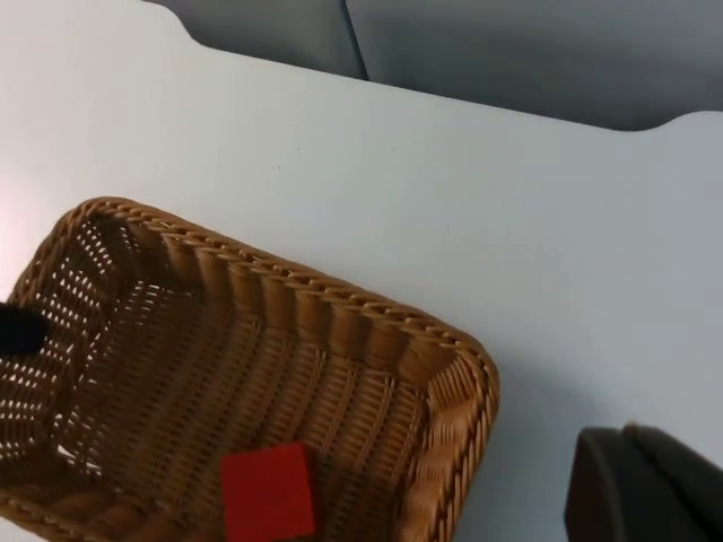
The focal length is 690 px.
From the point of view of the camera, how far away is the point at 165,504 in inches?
18.54

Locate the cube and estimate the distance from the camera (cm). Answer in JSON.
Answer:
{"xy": [269, 495], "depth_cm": 42.9}

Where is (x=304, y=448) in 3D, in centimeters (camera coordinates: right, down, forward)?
(-3.6, 10.2, 44.5)

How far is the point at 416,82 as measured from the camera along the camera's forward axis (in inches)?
24.23

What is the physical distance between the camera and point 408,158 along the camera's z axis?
20.56 inches

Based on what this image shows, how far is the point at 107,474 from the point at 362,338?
0.680 ft

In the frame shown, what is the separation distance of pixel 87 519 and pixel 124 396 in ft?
0.316

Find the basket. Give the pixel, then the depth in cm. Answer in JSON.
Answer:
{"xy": [338, 329], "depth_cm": 44.6}

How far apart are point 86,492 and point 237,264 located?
0.187m

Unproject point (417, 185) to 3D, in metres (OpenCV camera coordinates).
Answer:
(0.043, -0.079, 0.515)

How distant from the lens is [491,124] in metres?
0.517

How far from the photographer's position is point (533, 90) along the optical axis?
1.875ft

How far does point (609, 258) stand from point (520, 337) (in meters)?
0.082

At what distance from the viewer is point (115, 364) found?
507 millimetres

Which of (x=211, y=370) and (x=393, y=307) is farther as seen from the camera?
(x=211, y=370)

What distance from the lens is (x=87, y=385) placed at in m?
0.506

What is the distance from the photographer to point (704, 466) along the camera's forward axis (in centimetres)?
10.3

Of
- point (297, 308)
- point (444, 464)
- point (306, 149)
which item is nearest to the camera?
point (444, 464)

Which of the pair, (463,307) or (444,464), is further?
(463,307)
